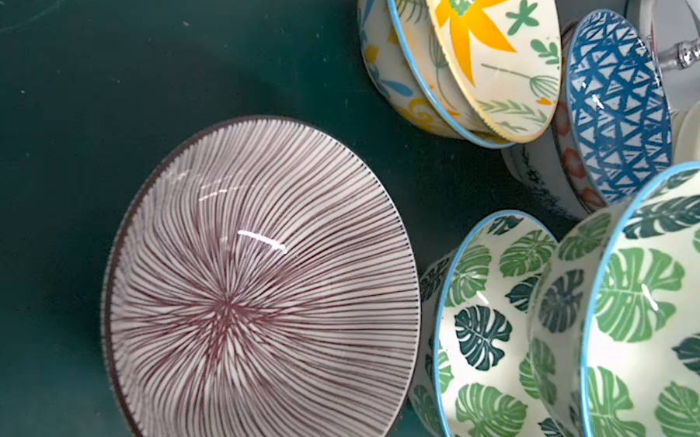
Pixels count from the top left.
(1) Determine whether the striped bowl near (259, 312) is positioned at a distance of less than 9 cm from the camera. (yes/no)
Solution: No
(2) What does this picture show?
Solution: Several patterned bowls, decorated with lines, leaves, flowers and triangles, sit on a dark green surface.
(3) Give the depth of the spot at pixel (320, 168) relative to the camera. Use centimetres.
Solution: 18.7 cm
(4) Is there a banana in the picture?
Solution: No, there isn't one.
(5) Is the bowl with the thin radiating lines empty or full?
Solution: The bowl with the radiating lines is empty.
